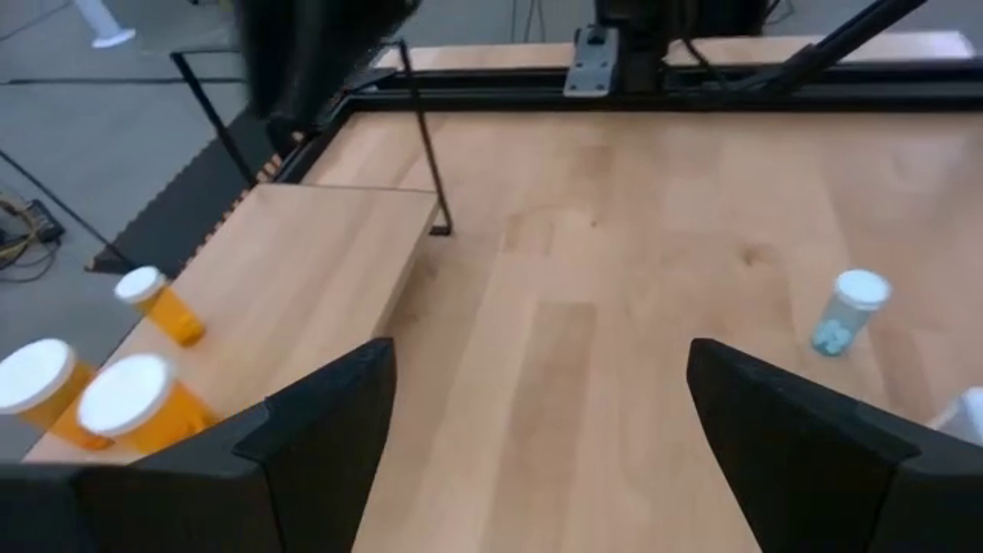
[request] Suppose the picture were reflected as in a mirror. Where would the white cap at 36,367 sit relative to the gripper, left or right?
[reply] Right.
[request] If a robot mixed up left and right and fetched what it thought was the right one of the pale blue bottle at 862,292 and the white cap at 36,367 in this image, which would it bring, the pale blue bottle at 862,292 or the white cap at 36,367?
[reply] The white cap.
